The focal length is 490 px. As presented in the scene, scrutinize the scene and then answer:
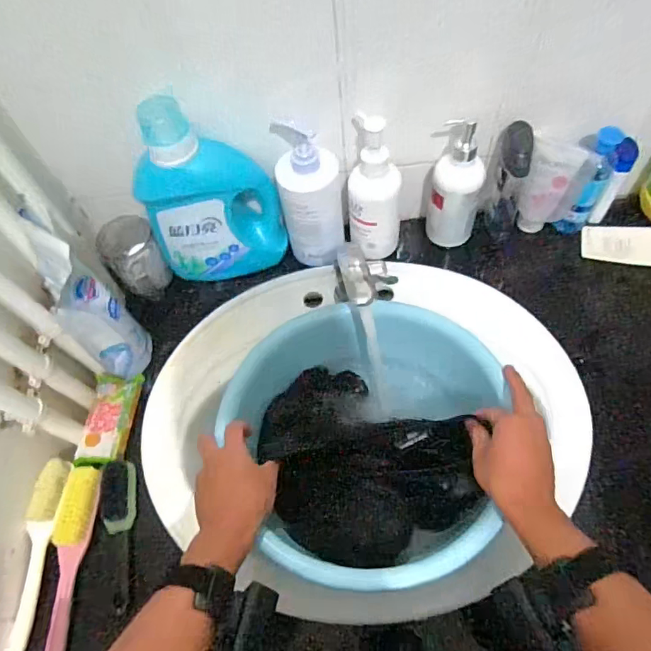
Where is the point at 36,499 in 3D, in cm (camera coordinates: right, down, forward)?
(-34.3, 20.7, 58.1)

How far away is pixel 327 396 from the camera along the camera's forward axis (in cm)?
65.9

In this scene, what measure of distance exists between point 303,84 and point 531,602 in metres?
0.59

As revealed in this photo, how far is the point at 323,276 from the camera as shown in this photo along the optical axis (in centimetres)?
70.9

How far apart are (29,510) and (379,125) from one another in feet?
1.99

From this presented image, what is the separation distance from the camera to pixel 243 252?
0.72 m

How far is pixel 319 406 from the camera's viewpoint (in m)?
0.65

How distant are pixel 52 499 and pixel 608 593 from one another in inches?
23.12

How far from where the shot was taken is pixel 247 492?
0.49 metres

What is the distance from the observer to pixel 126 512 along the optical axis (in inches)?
23.35

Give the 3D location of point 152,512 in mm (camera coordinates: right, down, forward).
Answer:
(-208, 225, 590)

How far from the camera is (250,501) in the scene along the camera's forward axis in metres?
0.48

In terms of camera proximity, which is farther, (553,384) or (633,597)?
(553,384)

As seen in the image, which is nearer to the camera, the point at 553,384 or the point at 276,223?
the point at 553,384

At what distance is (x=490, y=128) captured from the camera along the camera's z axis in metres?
0.65

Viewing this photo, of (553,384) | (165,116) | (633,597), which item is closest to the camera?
(633,597)

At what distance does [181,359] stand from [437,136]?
0.46 metres

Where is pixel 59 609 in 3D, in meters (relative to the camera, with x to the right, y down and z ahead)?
(-0.295, 0.315, 0.542)

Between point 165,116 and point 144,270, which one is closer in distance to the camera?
point 165,116

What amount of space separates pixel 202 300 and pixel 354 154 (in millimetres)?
309

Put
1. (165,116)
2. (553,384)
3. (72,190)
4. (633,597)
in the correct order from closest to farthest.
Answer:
(633,597) → (165,116) → (553,384) → (72,190)

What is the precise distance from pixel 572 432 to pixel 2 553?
659mm

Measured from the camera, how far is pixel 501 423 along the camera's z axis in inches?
19.48
